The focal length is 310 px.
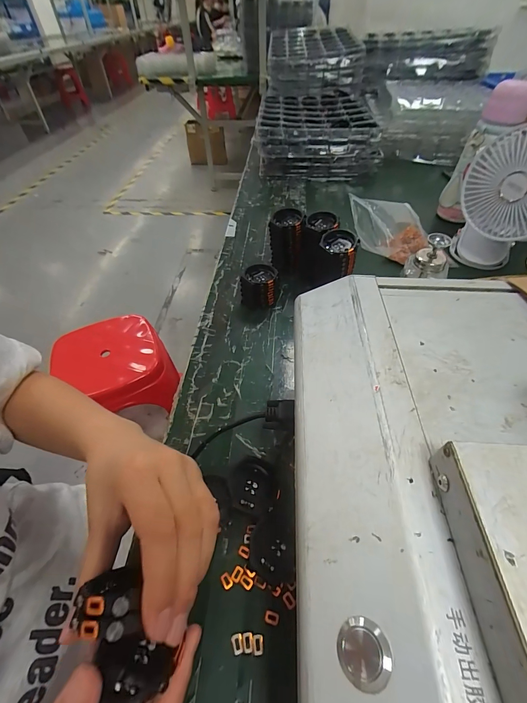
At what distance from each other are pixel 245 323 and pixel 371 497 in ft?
1.05

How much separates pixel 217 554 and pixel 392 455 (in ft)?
0.60

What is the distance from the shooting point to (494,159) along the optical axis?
47.4 cm

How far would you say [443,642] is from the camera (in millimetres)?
118

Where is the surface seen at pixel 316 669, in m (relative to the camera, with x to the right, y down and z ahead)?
(0.022, 0.134, 0.130)

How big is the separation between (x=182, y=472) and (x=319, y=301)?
0.590 ft

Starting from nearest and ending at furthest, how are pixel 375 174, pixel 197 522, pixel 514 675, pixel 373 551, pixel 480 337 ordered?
pixel 514 675
pixel 373 551
pixel 197 522
pixel 480 337
pixel 375 174

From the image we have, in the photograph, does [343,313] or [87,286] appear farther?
[87,286]

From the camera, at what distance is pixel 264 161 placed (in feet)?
2.61

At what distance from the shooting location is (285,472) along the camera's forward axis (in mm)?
293

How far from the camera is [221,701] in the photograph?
8.10 inches

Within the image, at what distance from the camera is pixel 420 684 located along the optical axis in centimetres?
11.3

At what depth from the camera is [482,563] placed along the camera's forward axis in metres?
0.12

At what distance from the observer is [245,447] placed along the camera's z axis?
1.067 feet

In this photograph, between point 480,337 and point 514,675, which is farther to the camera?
point 480,337

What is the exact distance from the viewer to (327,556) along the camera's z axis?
0.504 feet

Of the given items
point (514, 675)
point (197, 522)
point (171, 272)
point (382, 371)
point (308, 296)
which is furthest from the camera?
point (171, 272)

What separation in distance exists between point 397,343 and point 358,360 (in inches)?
1.35

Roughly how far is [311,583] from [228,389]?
241mm

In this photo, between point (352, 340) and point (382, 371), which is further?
point (352, 340)

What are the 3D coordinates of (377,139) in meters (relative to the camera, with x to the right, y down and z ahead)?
(0.275, -0.513, 0.746)

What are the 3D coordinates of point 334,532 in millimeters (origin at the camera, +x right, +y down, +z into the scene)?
(36, 93, 158)

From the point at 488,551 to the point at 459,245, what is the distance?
588 millimetres
